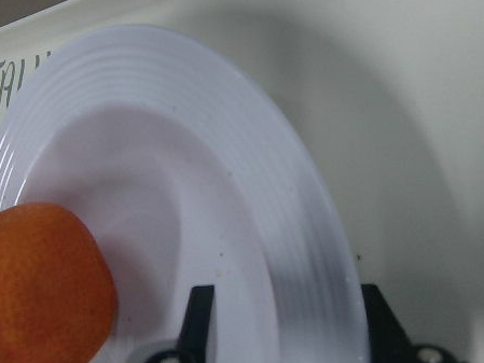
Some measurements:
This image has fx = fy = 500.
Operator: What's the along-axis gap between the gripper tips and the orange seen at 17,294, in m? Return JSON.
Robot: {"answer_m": 0.005}
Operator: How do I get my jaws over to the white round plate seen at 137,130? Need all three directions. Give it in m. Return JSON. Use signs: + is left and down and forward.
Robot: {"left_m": 0.051, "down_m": -0.058, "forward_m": 0.022}
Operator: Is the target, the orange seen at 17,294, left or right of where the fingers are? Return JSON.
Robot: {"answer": "left"}
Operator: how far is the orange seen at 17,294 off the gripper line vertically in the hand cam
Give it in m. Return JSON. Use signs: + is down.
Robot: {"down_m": -0.005}
